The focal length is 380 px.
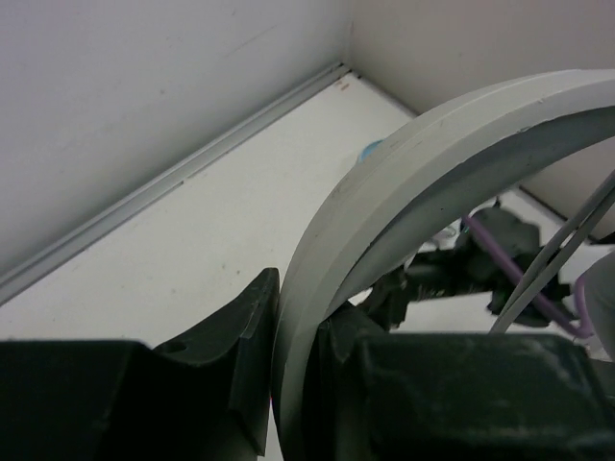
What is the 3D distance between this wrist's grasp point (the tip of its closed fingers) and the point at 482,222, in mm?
258

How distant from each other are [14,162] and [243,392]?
0.625m

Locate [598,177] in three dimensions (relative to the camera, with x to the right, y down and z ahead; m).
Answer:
(0.543, -0.110, 0.699)

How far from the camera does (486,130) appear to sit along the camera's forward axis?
0.079 metres

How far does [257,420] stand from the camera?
8.5 centimetres

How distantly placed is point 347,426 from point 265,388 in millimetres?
62

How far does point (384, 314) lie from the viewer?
0.388 metres

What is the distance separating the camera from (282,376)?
94 millimetres

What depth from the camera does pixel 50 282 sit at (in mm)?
596

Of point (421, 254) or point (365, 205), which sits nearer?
point (365, 205)

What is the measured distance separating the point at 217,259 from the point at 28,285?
0.300m

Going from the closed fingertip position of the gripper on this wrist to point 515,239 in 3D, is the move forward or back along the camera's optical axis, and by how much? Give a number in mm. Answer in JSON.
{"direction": "forward", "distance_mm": 190}

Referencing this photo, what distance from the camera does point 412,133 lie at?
0.294 ft

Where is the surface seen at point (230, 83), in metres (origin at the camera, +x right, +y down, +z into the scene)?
(-0.158, -0.301, 0.737)

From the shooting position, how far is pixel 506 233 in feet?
1.121

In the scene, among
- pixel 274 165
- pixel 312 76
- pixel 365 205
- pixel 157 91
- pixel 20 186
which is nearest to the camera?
pixel 365 205

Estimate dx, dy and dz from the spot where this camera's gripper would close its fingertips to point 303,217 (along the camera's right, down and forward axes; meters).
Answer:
(-0.007, -0.050, 0.554)

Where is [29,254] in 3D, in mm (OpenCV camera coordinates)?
(-479, 33, 633)

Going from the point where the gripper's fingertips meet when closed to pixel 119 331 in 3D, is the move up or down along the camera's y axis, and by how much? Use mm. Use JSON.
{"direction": "down", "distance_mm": 131}

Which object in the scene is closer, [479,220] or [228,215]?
[479,220]

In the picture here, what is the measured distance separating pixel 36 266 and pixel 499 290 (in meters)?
0.693

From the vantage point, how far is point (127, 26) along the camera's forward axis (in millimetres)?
518

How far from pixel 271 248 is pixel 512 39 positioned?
568 mm

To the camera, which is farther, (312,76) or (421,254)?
(312,76)

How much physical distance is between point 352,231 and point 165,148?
717 millimetres

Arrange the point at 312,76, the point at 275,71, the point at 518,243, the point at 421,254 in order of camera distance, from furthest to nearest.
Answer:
the point at 312,76
the point at 275,71
the point at 421,254
the point at 518,243

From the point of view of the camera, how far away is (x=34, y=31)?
44.1cm
